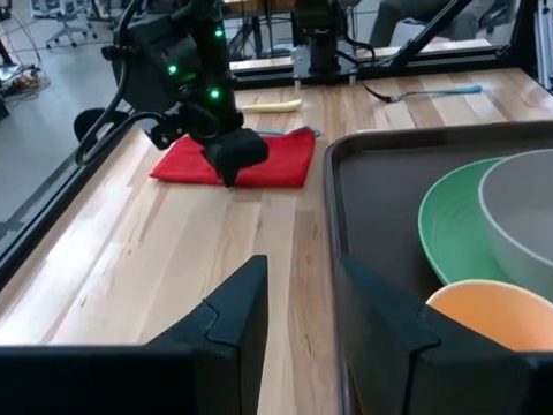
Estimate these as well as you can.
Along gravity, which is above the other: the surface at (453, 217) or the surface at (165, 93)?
the surface at (165, 93)
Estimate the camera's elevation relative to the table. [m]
0.288 m
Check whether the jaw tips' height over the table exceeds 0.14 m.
yes
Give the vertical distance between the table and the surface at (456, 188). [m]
0.029 m
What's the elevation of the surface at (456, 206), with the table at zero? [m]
0.020 m
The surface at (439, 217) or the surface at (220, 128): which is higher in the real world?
the surface at (220, 128)
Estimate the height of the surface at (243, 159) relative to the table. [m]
0.076 m
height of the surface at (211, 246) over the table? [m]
0.000 m
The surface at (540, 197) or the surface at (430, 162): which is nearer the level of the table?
the surface at (430, 162)
